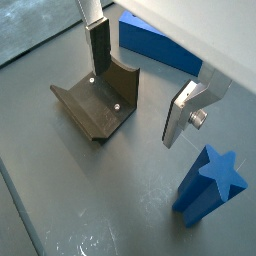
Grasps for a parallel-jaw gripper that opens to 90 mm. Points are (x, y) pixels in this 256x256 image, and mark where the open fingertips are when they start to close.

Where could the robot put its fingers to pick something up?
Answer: [[187, 153], [233, 218]]

